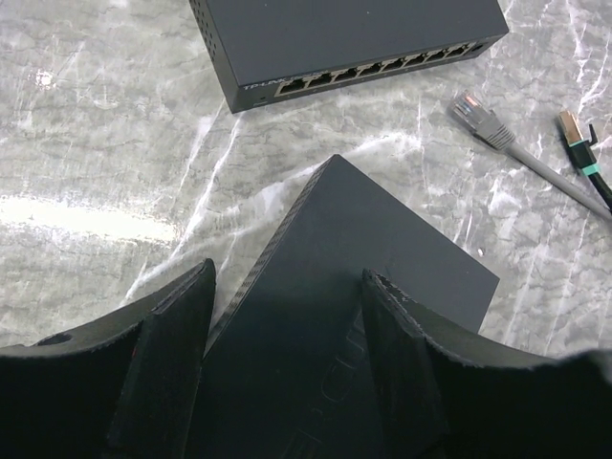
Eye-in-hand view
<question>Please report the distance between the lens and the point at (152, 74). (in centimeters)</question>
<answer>Estimated at 16.4 cm.</answer>
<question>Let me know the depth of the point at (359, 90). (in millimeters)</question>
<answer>196 mm or so.</answer>
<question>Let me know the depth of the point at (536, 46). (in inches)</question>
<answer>Maybe 9.7 in.</answer>
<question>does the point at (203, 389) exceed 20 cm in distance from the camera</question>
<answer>no</answer>
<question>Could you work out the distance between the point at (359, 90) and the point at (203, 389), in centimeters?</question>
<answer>~15.9 cm</answer>
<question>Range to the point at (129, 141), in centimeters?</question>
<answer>That's 15.7 cm.</answer>
